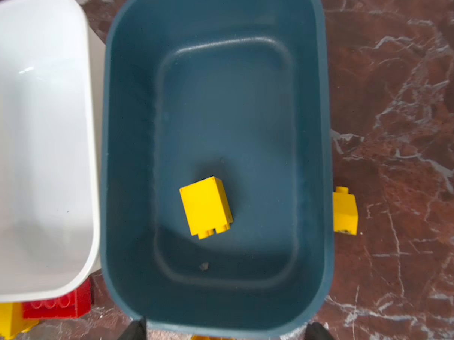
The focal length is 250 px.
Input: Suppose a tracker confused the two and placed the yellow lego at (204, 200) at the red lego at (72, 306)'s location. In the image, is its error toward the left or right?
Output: left
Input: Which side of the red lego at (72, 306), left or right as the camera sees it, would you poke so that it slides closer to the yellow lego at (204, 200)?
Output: left
